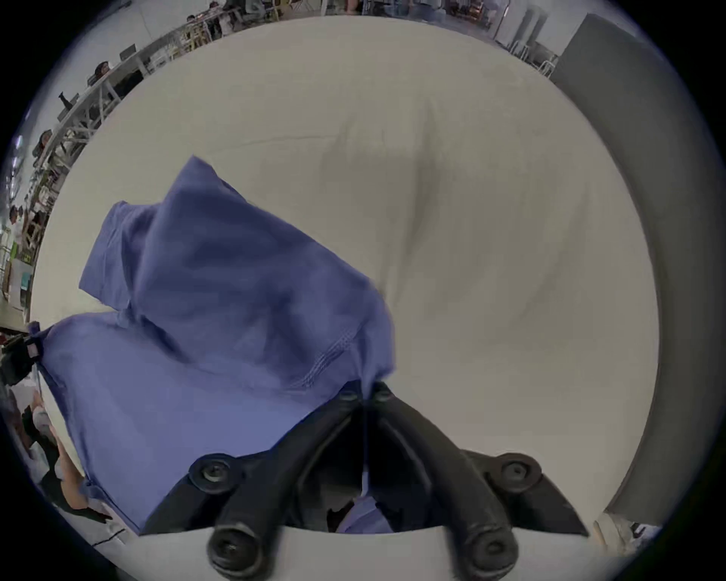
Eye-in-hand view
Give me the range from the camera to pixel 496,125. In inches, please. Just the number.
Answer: 5.0
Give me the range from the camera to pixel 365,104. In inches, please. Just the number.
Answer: 5.5
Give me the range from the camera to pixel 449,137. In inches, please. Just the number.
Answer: 5.1
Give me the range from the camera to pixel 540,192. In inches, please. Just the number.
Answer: 4.6
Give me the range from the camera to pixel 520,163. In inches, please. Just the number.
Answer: 4.8
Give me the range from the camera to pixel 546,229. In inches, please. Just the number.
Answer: 4.4
